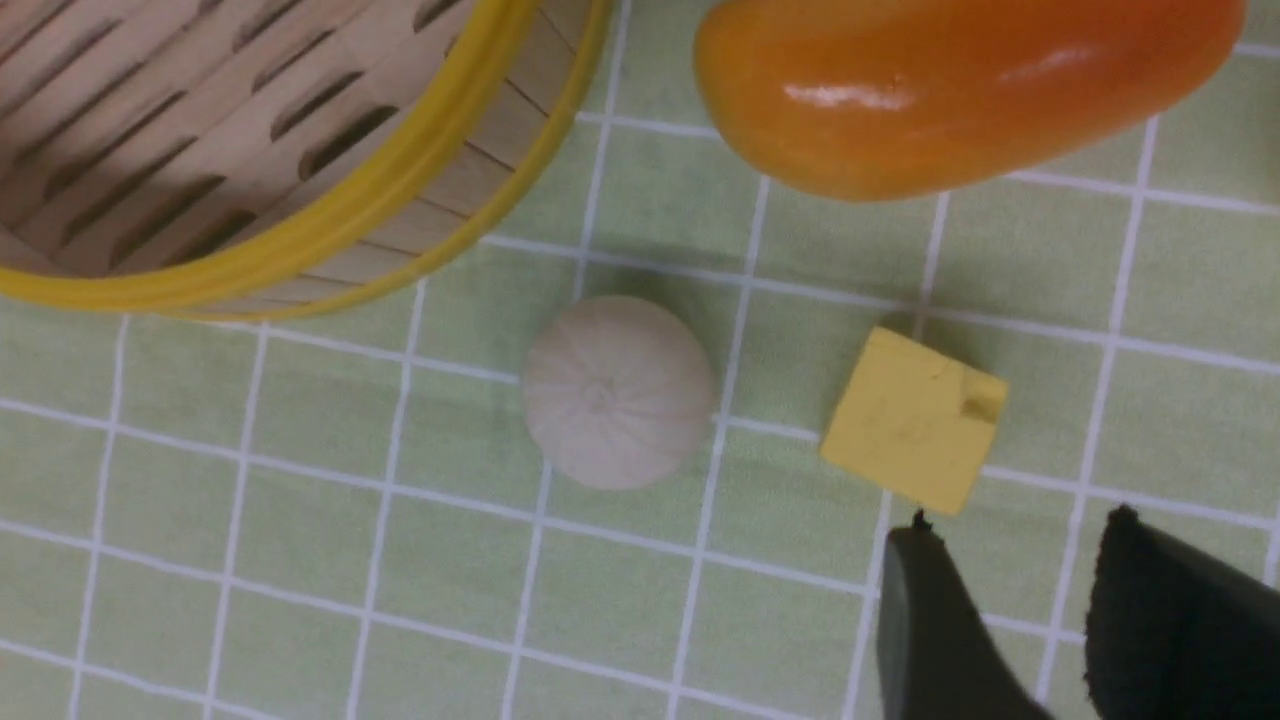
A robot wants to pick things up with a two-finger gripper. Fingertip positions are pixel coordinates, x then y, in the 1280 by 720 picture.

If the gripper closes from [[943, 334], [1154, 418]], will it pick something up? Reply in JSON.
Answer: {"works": false, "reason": "finger_hits_object"}

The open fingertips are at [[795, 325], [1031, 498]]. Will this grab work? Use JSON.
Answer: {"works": true}

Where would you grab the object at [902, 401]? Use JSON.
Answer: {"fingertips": [[804, 371], [1013, 463]]}

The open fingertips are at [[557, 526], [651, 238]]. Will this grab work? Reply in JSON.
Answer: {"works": true}

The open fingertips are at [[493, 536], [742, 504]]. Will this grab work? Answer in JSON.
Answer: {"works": false, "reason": "slips"}

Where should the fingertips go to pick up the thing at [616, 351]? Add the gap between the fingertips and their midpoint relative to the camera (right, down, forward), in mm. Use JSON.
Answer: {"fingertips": [[617, 261], [641, 520]], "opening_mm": 74, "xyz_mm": [-9, 4, 257]}

